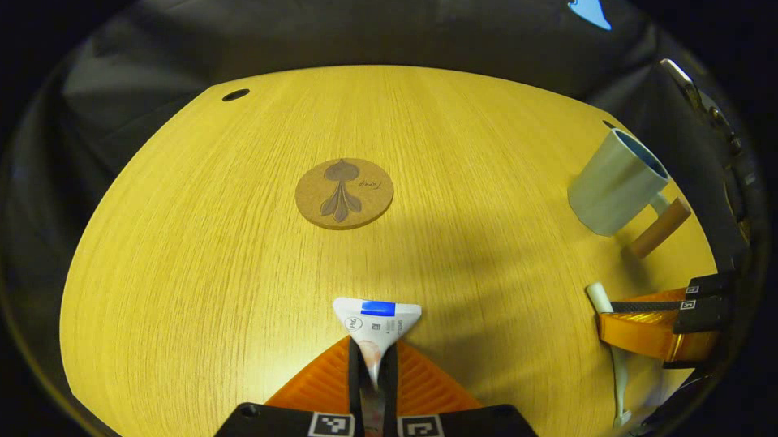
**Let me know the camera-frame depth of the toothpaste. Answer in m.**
I'd say 0.136 metres.

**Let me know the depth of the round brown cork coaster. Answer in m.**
I'd say 0.216 metres.

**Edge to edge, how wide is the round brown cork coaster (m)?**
roughly 0.084 metres

